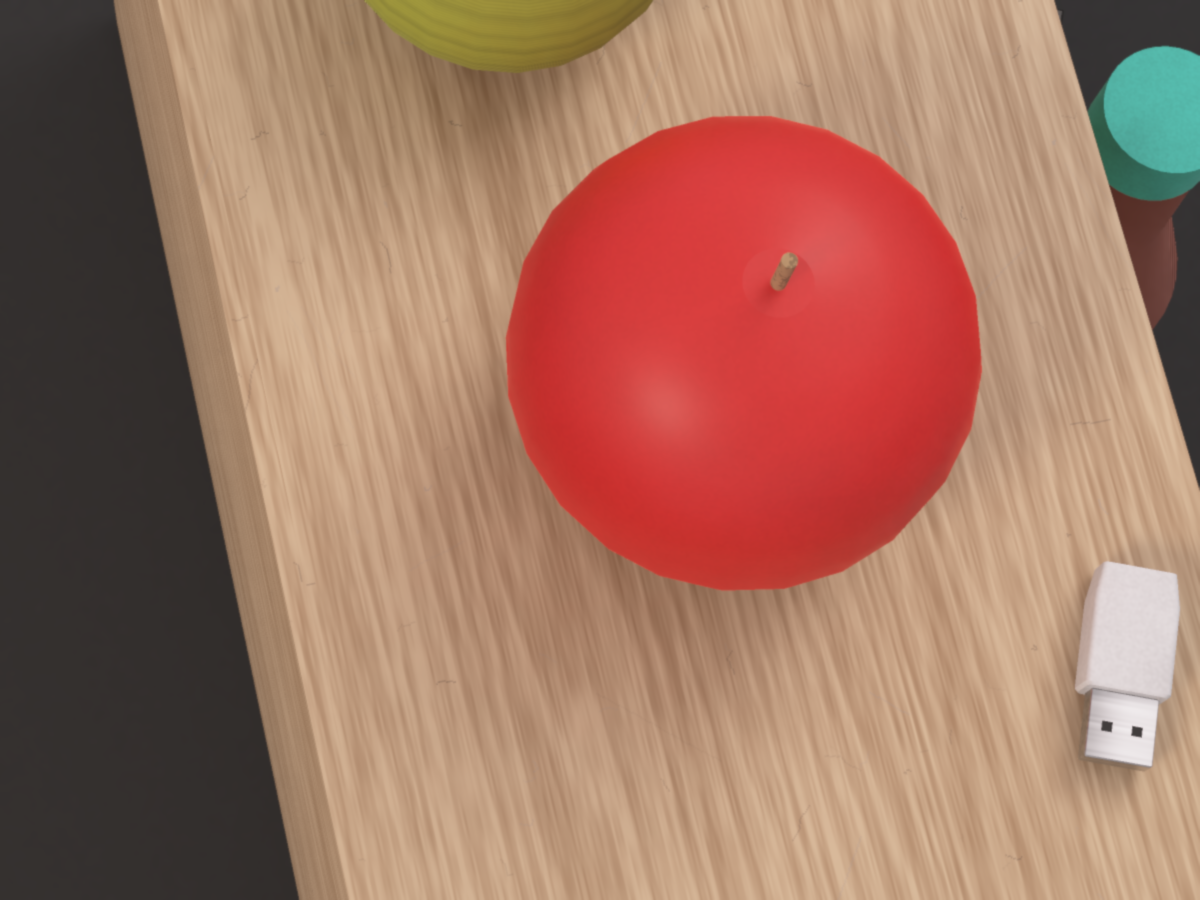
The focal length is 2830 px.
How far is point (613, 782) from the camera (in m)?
0.478
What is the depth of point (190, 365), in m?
0.800
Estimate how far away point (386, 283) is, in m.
0.498
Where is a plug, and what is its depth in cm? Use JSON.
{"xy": [1126, 662], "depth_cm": 48.3}
